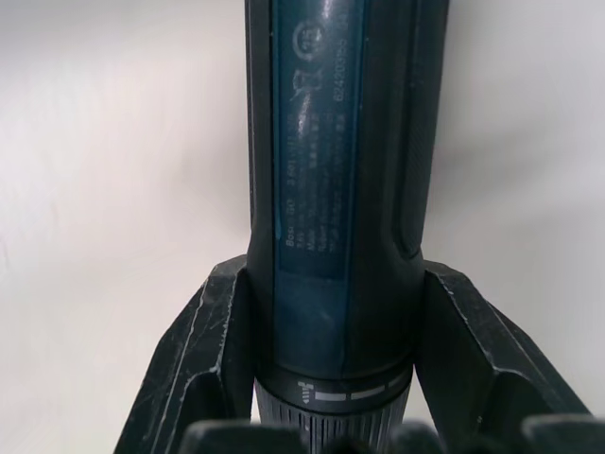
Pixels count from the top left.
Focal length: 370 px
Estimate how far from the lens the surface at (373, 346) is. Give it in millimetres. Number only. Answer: 73
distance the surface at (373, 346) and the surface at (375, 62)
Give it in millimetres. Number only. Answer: 51
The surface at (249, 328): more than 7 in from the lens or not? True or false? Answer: False
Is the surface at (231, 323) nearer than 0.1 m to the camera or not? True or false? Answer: True
